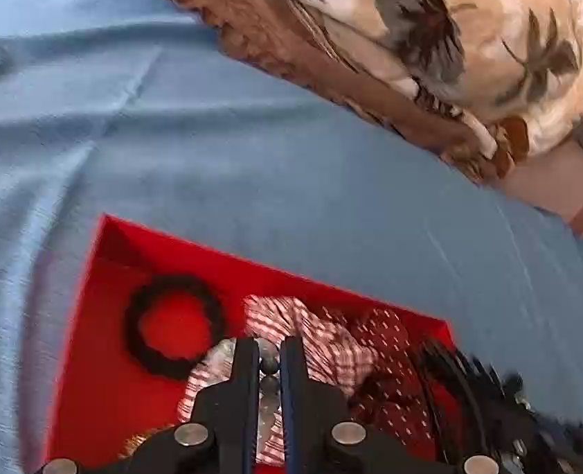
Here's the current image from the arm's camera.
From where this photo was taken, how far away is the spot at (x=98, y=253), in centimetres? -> Roughly 18.9 cm
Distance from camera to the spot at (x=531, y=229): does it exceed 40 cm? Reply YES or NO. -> YES
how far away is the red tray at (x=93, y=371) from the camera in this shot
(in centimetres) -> Roughly 16.9 cm
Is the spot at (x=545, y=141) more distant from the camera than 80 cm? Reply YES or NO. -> NO
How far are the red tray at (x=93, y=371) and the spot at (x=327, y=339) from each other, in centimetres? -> Roughly 11.0 cm
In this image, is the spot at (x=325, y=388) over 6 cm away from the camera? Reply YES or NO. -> YES
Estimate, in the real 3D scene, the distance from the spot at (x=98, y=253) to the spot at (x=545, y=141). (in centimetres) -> Roughly 58.0 cm
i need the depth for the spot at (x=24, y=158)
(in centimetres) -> Roughly 21.0 cm
